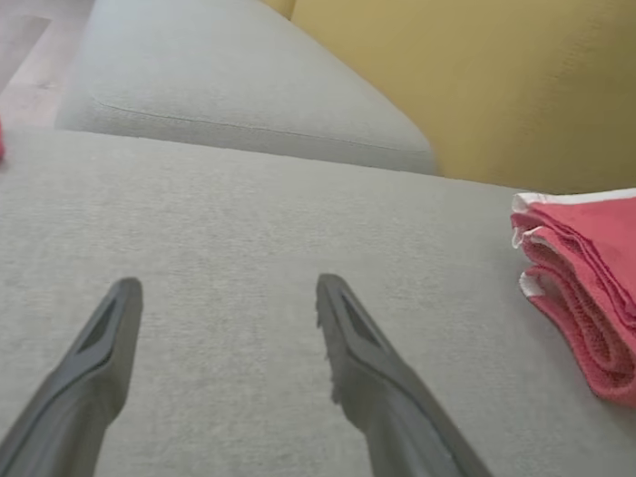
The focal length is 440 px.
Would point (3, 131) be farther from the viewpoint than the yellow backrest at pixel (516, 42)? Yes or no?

no

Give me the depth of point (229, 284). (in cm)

~23.9 cm

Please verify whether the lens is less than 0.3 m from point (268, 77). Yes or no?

no

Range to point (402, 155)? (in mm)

~695 mm

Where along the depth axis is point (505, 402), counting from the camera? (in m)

~0.239 m

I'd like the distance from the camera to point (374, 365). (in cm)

~8.2 cm

